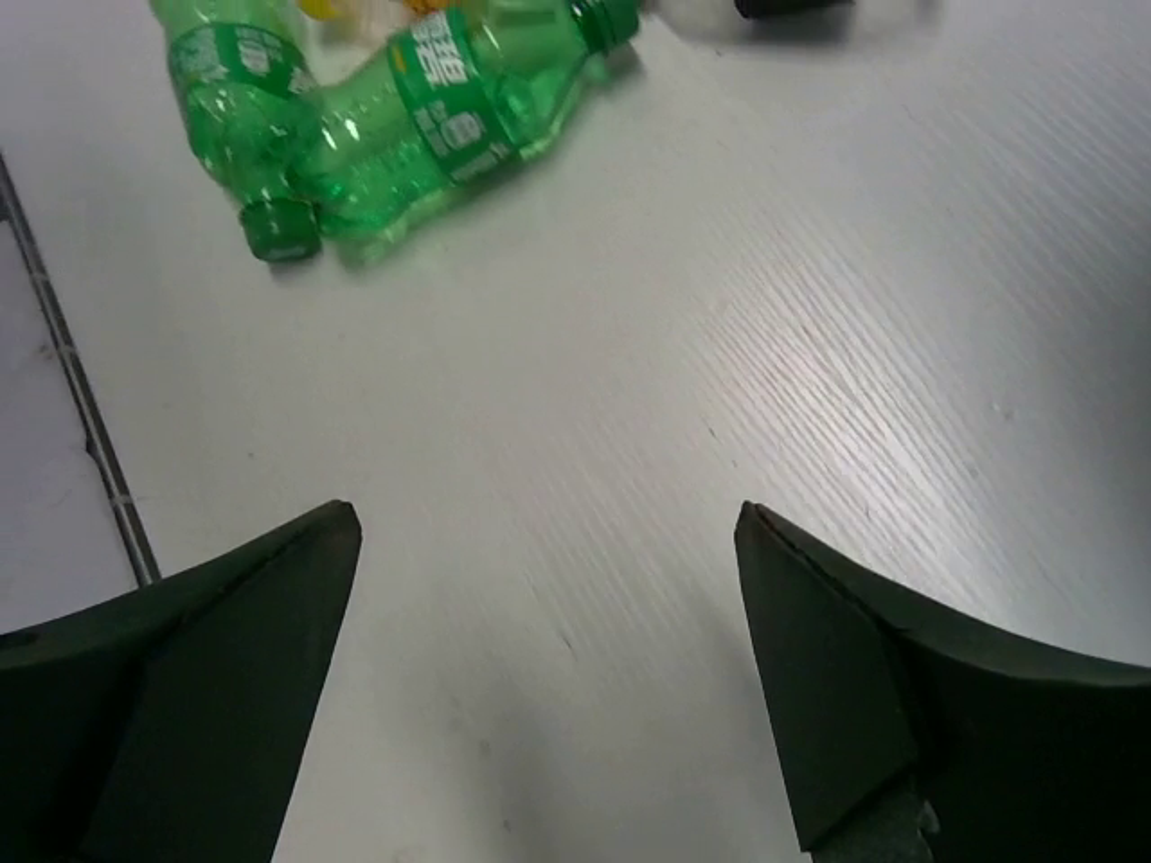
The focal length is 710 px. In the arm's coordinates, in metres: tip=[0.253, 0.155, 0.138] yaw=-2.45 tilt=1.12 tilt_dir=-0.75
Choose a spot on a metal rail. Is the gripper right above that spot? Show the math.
Metal rail: at (81, 423)
Going straight down, the gripper lands at: (648, 554)
Gap right in the image ≈ -0.290 m
Gap up in the image ≈ 0.069 m
Image right, in the arm's axes = (cos(yaw), sin(yaw)) = (cos(-2.45), sin(-2.45)) = (-0.770, -0.638)
Image up, in the arm's axes = (-sin(yaw), cos(yaw)) = (0.638, -0.770)
Move = gap right × image right + gap up × image up = -0.290 × (-0.770, -0.638) + 0.069 × (0.638, -0.770) = (0.267, 0.132) m
Goal = tip + move = (0.253, 0.155) + (0.267, 0.132) = (0.520, 0.287) m
Length of the move = √(0.267² + 0.132²) = 0.298 m
Lined up (within 0.02 m)? 0.298 ≥ 0.02, so no
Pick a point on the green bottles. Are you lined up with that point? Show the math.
Green bottles: at (434, 108)
Going straight down, the gripper lands at: (648, 554)
Gap right in the image ≈ -0.070 m
Gap up in the image ≈ 0.167 m
Image right, in the arm's axes = (cos(yaw), sin(yaw)) = (cos(-2.45), sin(-2.45)) = (-0.770, -0.638)
Image up, in the arm's axes = (-sin(yaw), cos(yaw)) = (0.638, -0.770)
Move = gap right × image right + gap up × image up = -0.070 × (-0.770, -0.638) + 0.167 × (0.638, -0.770) = (0.160, -0.084) m
Goal = tip + move = (0.253, 0.155) + (0.160, -0.084) = (0.413, 0.071) m
Length of the move = √(0.160² + (-0.084)²) = 0.181 m
Lined up (within 0.02 m)? 0.181 ≥ 0.02, so no
